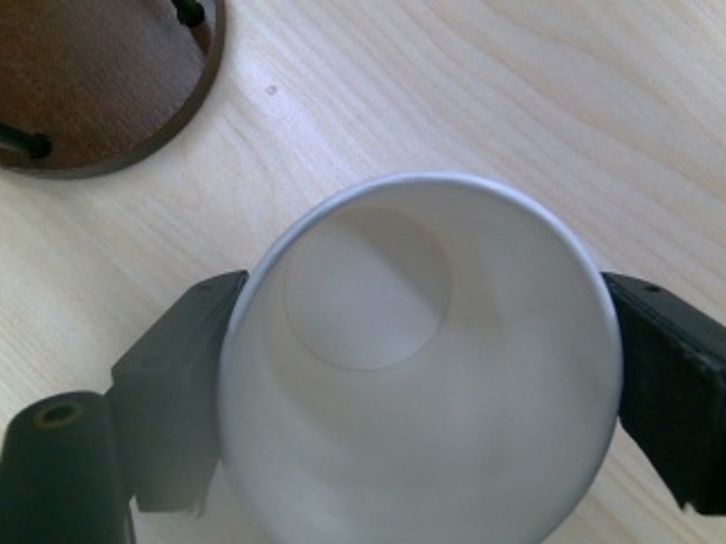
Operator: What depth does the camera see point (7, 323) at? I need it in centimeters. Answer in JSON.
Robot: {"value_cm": 16.5}
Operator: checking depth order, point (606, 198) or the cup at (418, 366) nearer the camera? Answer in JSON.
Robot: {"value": "cup at (418, 366)"}
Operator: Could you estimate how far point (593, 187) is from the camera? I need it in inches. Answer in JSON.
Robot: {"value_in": 6.6}
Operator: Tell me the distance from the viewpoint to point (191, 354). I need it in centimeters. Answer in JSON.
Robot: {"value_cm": 6.9}
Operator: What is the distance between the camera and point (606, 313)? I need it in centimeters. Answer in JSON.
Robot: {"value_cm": 8.0}
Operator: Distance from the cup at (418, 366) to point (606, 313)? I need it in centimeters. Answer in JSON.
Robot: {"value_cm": 6.7}
